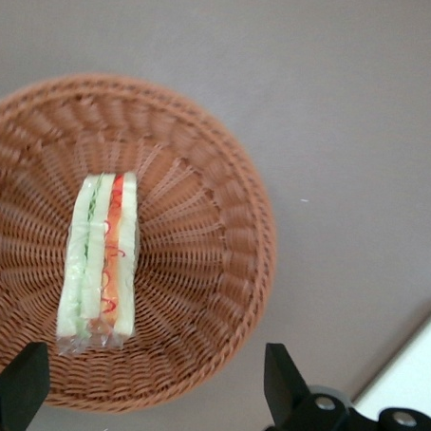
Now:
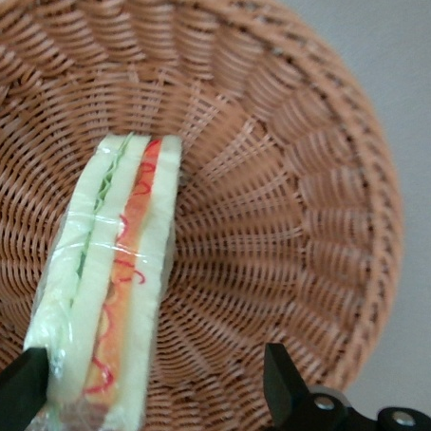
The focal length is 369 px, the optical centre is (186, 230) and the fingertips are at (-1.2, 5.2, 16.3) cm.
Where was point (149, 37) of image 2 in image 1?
[109, 116]
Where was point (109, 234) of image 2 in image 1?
[100, 231]
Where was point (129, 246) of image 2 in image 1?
[113, 237]
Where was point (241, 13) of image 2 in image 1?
[160, 102]
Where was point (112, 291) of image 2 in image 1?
[107, 262]
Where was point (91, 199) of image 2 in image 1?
[85, 214]
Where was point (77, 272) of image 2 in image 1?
[84, 255]
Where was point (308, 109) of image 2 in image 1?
[205, 150]
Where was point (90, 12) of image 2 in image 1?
[73, 106]
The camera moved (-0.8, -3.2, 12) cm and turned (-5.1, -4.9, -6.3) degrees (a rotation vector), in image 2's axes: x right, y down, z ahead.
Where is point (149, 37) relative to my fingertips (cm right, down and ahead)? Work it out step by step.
Same point in image 1: (109, 116)
Lens distortion: small
Corrected for the turn = (109, 116) rotated by (5.1, 4.9, 6.3) degrees = (154, 74)
Parallax in y = 74 - 37 = 37 px
Pixels from centre = 74 - 230 = -156 px
Depth = (focal length * move down - pixels from centre * move ahead) / parallax = (369 * (-3.2) - (-156) * 12) / 37 = (-1180.8 - (-1872)) / 37 = 691.2 / 37 = 18.7 cm
Right of the camera = (x - centre x) * depth / focal length = (149 - 186) * 18.7 / 369 = -1.9 cm
Down from the camera = (y - centre y) * depth / focal length = (37 - 230) * 18.7 / 369 = -9.8 cm
From the fingertips = (right, down, depth) - fingertips = (-1.9, -9.8, 18.7) - (-1.2, 5.2, 16.3) = (-0.7, -15.0, 2.4) cm
Between the fingers? no
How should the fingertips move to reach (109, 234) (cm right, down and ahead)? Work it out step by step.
Same point in image 1: (100, 231)
Lens distortion: small
Corrected for the turn = (100, 231) rotated by (5.1, 4.9, 6.3) degrees = (135, 191)
Parallax in y = 191 - 234 = -43 px
Pixels from centre = 191 - 230 = -39 px
Depth = (focal length * move down - pixels from centre * move ahead) / parallax = (369 * (-3.2) - (-39) * 12) / (-43) = (-1180.8 - (-468)) / (-43) = -712.8 / (-43) = 16.6 cm
Right of the camera = (x - centre x) * depth / focal length = (109 - 186) * 16.6 / 369 = -3.5 cm
Down from the camera = (y - centre y) * depth / focal length = (234 - 230) * 16.6 / 369 = 0.2 cm
From the fingertips = (right, down, depth) - fingertips = (-3.5, 0.2, 16.6) - (-1.2, 5.2, 16.3) = (-2.3, -5.0, 0.3) cm
Between the fingers? no
